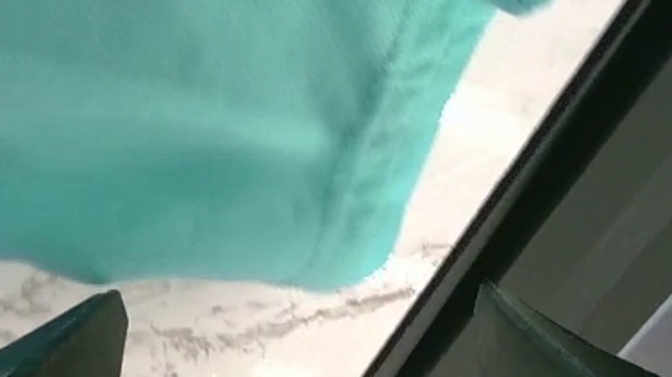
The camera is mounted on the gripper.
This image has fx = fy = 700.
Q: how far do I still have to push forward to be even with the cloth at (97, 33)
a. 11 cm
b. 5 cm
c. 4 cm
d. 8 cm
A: c
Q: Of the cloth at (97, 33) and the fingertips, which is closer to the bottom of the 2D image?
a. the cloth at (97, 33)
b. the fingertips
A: b
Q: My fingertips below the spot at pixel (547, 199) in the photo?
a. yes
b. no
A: a
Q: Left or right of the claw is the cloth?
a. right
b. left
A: b
